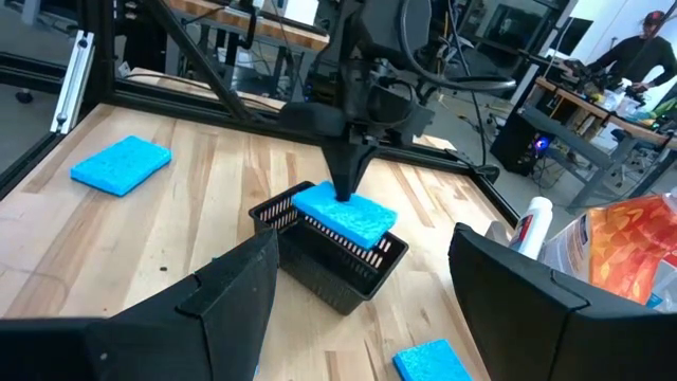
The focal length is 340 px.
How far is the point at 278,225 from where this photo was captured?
1.372ft

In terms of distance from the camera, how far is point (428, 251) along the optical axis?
1.626ft

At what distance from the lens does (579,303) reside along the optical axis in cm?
6.1

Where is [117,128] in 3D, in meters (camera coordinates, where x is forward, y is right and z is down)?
(0.500, -0.319, -0.087)

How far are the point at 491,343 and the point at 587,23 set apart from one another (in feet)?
14.492

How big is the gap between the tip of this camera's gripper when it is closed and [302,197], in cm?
27.4

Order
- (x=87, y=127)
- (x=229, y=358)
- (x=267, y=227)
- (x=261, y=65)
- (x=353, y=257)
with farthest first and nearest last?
1. (x=261, y=65)
2. (x=87, y=127)
3. (x=353, y=257)
4. (x=267, y=227)
5. (x=229, y=358)

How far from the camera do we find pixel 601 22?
11.543 ft

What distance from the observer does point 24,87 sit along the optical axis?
20.21 inches

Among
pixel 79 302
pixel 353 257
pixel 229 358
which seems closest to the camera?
pixel 229 358

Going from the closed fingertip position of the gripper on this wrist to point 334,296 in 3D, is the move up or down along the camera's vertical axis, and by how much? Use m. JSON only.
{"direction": "down", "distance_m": 0.091}

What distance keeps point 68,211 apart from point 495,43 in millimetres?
5341

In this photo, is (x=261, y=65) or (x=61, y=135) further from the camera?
(x=261, y=65)

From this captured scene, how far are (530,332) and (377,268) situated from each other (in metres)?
0.355

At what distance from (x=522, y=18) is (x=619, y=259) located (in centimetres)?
524.2

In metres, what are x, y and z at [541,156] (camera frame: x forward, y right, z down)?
(3.263, 1.953, -0.306)

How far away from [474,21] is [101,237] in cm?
527.8

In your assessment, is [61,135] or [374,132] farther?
[61,135]

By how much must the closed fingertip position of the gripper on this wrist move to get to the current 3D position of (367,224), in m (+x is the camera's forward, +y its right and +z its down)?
(0.251, 0.022, 0.020)

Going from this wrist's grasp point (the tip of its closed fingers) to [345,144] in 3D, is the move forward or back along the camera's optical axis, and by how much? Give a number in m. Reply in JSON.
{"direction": "forward", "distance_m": 0.252}

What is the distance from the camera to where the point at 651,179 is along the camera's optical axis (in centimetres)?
315.9

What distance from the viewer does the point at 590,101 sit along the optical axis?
9.646 ft

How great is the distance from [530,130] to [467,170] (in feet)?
9.552

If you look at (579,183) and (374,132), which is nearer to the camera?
(374,132)

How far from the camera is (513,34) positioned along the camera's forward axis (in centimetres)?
458.5

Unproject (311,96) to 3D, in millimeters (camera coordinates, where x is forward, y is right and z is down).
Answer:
(605, -43, -160)

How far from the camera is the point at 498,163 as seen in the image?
3.438 meters
